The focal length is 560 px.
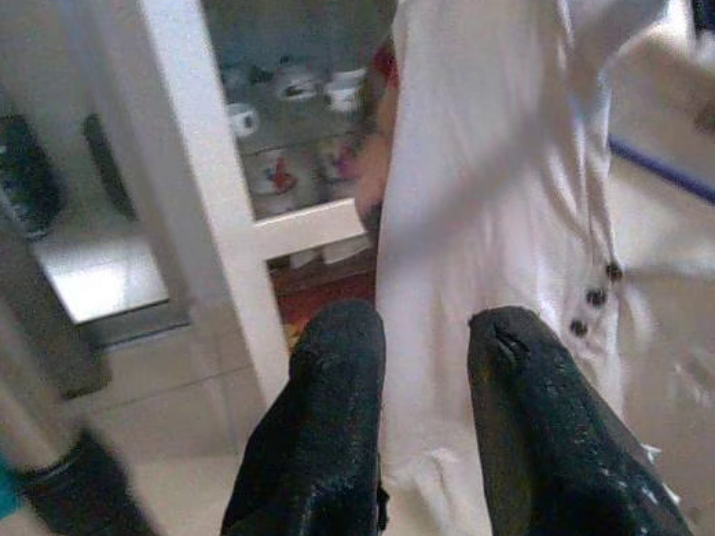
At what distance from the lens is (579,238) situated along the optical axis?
28.8cm

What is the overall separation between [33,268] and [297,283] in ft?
1.41

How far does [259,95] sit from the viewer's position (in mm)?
832

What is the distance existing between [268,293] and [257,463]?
30.05 inches

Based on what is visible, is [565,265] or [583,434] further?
[565,265]

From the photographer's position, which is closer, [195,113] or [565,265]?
[565,265]

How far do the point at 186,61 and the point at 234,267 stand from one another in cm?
27.2

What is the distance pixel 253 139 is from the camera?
29.56 inches

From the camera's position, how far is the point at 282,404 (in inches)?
2.80

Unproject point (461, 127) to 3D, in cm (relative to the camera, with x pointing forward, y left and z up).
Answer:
(30.5, -5.7, 7.6)

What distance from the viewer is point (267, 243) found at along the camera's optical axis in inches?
30.60

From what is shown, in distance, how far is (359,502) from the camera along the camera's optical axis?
6.1 centimetres

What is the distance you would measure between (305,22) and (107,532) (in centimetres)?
69.7

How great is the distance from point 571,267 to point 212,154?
0.51 meters

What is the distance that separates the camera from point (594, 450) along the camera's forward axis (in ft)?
0.20

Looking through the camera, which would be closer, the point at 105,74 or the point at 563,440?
the point at 563,440

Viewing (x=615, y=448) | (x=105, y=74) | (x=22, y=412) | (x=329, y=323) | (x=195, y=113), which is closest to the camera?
(x=615, y=448)

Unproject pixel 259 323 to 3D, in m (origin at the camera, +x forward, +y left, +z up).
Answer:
(0.840, 0.145, -0.084)

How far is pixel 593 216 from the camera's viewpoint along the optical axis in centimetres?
28.2

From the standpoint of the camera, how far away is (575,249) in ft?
0.95

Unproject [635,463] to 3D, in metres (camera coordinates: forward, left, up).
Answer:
(0.059, -0.031, -0.022)

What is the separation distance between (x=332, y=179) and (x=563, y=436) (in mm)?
879

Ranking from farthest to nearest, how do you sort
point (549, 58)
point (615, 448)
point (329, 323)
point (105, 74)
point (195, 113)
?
point (105, 74)
point (195, 113)
point (549, 58)
point (329, 323)
point (615, 448)
